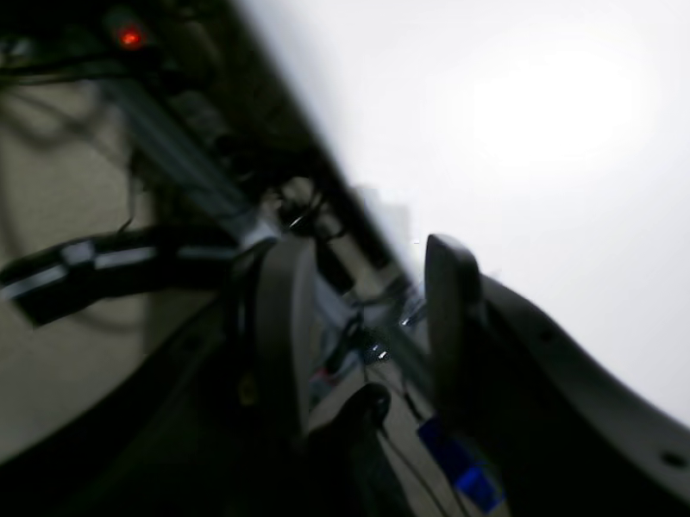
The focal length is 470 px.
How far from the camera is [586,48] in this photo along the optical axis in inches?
6.74

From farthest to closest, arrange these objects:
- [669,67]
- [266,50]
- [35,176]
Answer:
[35,176], [669,67], [266,50]

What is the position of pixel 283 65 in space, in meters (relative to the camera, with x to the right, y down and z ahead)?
(-0.017, -0.055, 0.139)

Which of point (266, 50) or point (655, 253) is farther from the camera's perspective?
point (655, 253)

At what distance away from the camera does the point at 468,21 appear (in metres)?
0.153

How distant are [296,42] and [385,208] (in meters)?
0.062

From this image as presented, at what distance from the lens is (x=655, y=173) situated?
211 mm

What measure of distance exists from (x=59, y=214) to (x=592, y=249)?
80.4cm

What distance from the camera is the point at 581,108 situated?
18.2cm

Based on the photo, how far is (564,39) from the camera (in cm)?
16.7

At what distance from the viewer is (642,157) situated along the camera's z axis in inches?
8.04

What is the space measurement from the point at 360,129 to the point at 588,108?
96 mm

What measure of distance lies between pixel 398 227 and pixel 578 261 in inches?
3.95

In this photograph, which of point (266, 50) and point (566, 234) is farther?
point (566, 234)

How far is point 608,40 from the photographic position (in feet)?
0.568

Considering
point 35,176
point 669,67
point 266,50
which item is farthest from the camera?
point 35,176

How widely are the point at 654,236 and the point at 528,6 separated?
13.9cm

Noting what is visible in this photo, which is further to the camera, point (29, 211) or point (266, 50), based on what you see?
point (29, 211)

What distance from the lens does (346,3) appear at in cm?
13.8

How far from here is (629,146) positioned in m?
0.199

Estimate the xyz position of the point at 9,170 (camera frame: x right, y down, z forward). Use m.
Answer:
(-0.502, -0.131, 0.735)

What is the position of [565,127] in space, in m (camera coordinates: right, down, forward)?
(0.086, -0.051, 0.183)

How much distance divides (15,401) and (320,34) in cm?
99.3
